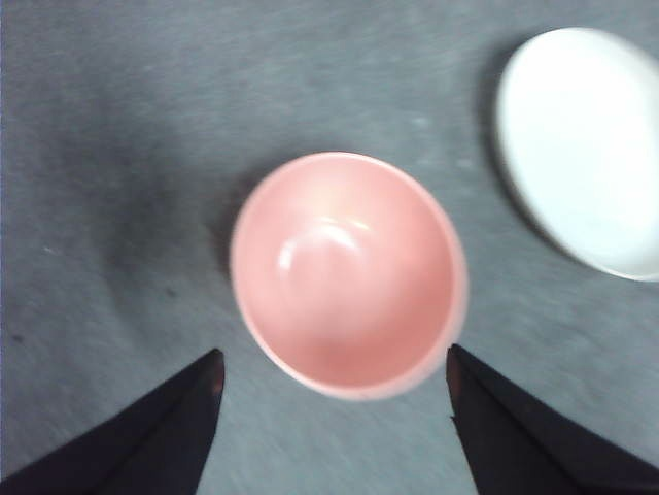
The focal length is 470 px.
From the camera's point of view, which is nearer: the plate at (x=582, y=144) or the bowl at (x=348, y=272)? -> The bowl
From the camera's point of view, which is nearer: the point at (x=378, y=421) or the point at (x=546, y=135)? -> The point at (x=378, y=421)
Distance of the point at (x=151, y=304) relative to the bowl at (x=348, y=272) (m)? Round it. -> 0.11 m
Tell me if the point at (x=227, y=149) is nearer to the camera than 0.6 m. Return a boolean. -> True
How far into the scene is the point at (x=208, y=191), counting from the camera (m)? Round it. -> 0.28 m
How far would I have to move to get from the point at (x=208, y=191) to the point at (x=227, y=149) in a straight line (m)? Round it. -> 0.03 m
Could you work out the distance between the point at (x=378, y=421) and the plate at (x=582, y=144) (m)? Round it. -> 0.27 m
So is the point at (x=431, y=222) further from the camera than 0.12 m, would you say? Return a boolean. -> True
